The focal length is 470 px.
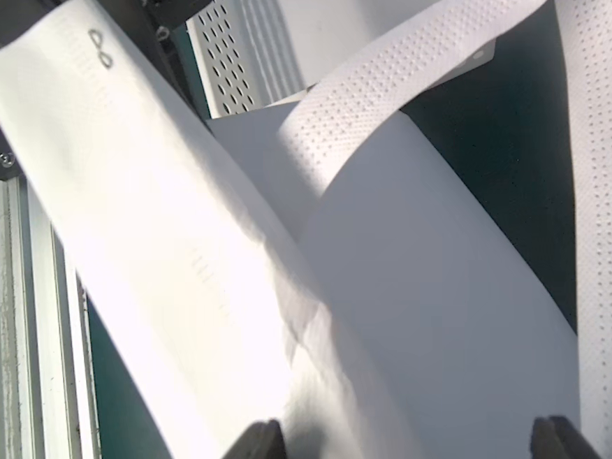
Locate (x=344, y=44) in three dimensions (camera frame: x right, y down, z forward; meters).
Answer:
(0.036, -0.151, 0.401)

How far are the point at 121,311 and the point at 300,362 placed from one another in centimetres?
4.6

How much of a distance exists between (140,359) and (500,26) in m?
0.12

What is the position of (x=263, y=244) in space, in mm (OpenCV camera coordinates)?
(-8, 2, 101)

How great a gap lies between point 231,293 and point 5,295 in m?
0.43

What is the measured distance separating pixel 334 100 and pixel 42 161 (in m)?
0.07

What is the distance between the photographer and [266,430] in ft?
0.28

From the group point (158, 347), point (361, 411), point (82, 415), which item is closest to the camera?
point (361, 411)

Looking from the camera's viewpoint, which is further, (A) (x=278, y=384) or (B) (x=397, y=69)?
(B) (x=397, y=69)

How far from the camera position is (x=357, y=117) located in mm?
121

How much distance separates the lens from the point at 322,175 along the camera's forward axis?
0.400ft

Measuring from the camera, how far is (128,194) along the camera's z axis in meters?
0.12

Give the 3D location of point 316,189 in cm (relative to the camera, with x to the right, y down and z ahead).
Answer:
(0.4, -1.0, 12.1)

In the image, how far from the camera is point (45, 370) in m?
0.43

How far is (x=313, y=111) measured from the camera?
124 millimetres

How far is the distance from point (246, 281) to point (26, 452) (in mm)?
401

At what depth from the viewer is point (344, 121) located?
122mm

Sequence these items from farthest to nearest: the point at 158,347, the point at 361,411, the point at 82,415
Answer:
the point at 82,415 → the point at 158,347 → the point at 361,411

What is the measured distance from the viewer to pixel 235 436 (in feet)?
0.34

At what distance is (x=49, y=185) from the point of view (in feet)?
0.41

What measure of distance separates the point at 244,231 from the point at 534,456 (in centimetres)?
7.0

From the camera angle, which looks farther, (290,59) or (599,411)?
(290,59)

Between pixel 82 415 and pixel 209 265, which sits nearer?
pixel 209 265
